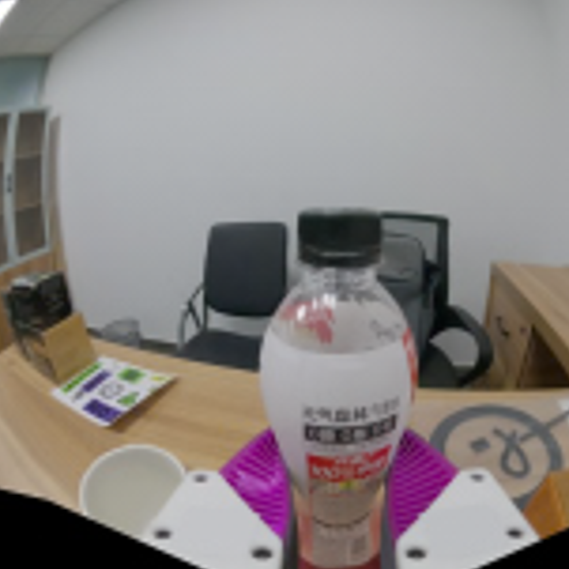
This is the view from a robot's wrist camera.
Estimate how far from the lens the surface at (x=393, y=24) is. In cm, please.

110.4 cm.

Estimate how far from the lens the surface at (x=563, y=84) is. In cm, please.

85.0 cm.

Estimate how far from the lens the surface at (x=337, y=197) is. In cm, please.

144.0 cm.

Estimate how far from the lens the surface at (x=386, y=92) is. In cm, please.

122.9 cm.

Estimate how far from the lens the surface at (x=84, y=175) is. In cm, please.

190.1 cm.

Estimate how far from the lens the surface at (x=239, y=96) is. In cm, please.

143.8 cm.

